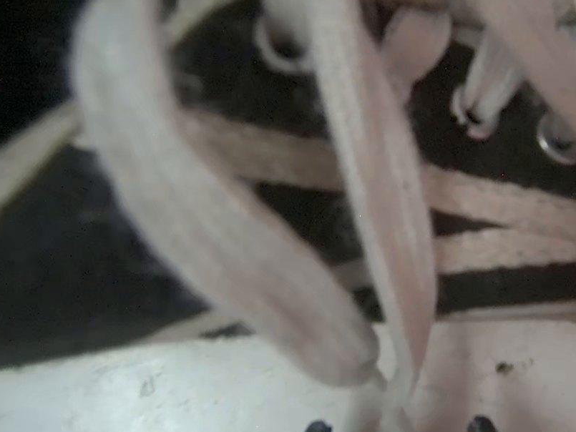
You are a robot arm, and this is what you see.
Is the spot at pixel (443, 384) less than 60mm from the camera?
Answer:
no
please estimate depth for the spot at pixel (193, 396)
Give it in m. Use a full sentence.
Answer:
Along the camera's viewing axis, the spot at pixel (193, 396) is 0.121m out.
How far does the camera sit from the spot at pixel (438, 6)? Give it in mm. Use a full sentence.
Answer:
The estimated depth of the spot at pixel (438, 6) from the camera is 67mm.
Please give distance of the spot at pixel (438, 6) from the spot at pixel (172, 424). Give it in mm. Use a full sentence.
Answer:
distance from the spot at pixel (438, 6) to the spot at pixel (172, 424) is roughly 101mm
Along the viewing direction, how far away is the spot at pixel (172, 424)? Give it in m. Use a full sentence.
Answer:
The z-distance from the camera to the spot at pixel (172, 424) is 0.121m.
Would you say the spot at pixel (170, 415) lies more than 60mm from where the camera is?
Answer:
yes
